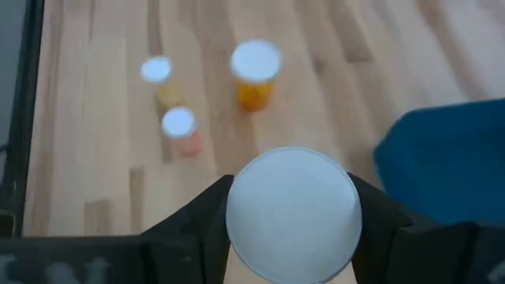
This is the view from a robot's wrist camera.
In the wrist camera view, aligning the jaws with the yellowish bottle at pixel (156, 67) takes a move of 101 mm to the left and 39 mm up.
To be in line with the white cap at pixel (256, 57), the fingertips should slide 10 mm to the left.
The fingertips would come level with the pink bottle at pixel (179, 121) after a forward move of 110 mm.
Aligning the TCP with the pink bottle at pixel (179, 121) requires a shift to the left.
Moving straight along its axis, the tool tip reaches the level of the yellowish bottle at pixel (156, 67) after 143 mm.
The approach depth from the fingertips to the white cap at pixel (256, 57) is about 150 mm.
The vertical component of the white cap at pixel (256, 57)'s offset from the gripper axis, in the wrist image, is 47 mm up.
